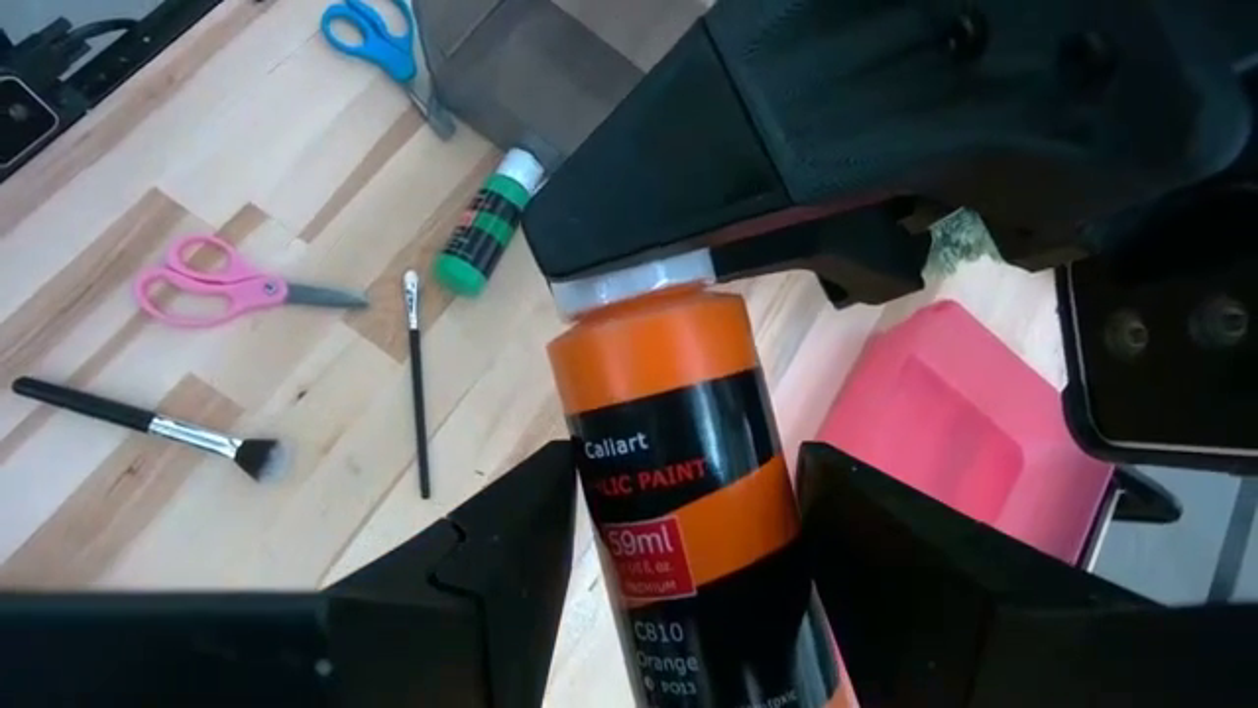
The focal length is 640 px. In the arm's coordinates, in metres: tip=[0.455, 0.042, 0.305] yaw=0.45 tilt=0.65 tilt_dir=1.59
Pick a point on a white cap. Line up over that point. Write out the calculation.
White cap: pixel (586, 294)
Where the gripper would land: (692, 466)
Offset right in the picture: about -0.023 m
Offset up in the picture: about 0.023 m
Picture right, in the arm's axes = (cos(yaw), sin(yaw)) = (cos(0.45), sin(0.45)) = (0.900, 0.435)
Picture up, in the arm's axes = (-sin(yaw), cos(yaw)) = (-0.435, 0.900)
Move = offset right * picture right + offset up * picture up = -0.023 * (0.900, 0.435) + 0.023 * (-0.435, 0.900) = (-0.031, 0.011) m
Goal = tip + move = (0.455, 0.042) + (-0.031, 0.011) = (0.424, 0.053) m
Distance to move = sqrt((-0.031)^2 + 0.011^2) = 0.033 m
Lined up before moving (within 0.02 m)? 0.033 >= 0.02, so no
